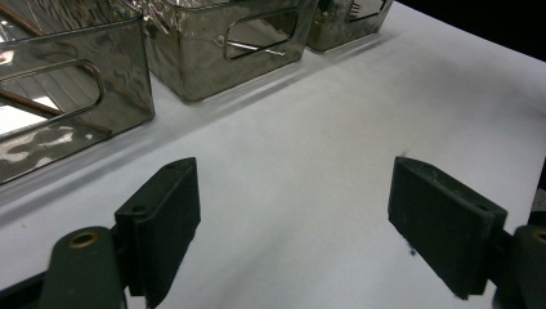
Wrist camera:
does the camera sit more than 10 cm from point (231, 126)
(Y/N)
Y
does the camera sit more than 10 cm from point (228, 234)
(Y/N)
Y
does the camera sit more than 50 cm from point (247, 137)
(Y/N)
N
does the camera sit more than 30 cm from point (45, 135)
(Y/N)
N
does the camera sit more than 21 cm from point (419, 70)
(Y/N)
Y
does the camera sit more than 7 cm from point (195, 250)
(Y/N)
Y
